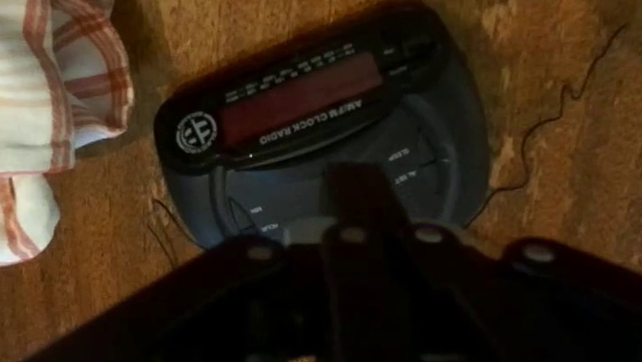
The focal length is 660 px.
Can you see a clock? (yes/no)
Yes
